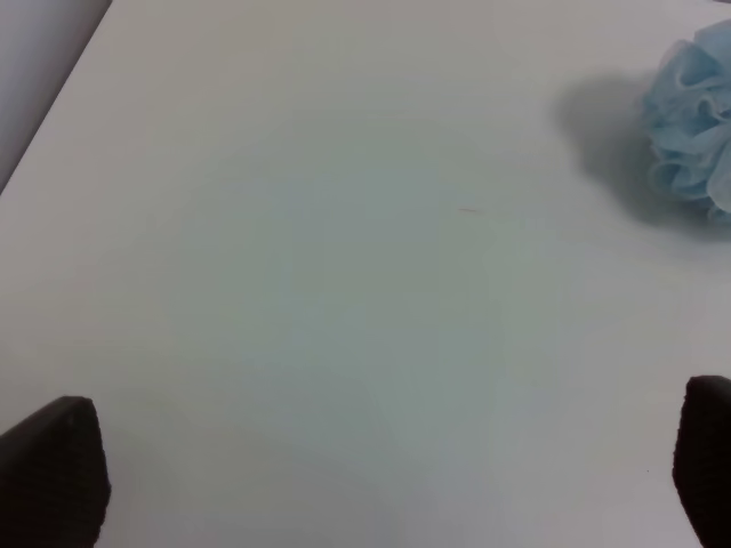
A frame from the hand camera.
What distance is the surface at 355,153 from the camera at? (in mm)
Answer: 475 millimeters
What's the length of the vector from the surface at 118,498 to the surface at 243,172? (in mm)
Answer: 215 millimeters
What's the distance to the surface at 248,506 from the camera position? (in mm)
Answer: 346 millimeters
